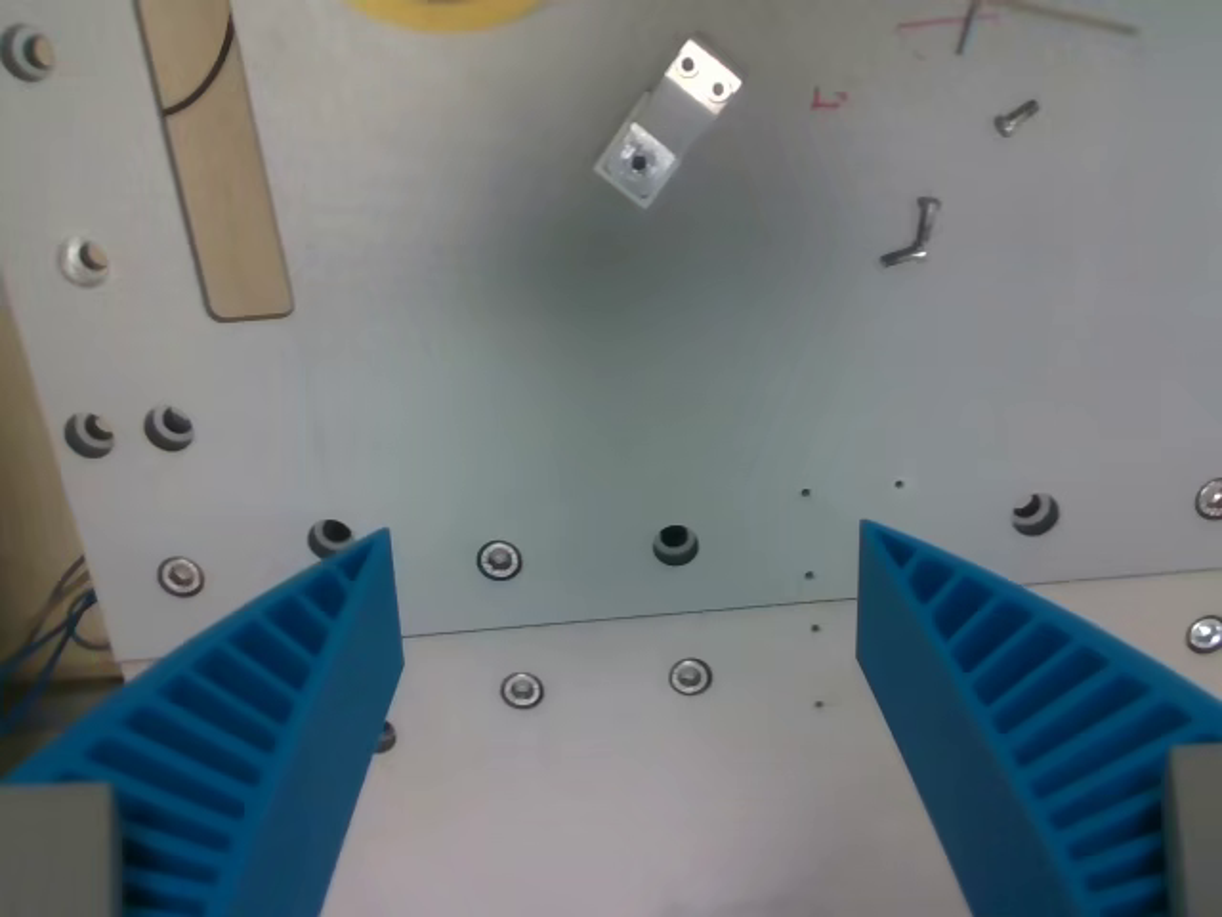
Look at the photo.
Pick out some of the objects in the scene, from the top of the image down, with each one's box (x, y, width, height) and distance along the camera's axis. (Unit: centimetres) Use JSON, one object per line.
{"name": "silver metal bracket", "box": [594, 40, 149, 168], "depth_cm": 37.6}
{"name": "small metal screw", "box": [477, 541, 46, 40], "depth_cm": 45.2}
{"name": "small metal screw", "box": [157, 556, 47, 42], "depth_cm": 45.4}
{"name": "small metal screw", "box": [668, 659, 44, 36], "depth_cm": 47.2}
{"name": "small metal screw", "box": [500, 672, 44, 37], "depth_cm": 47.3}

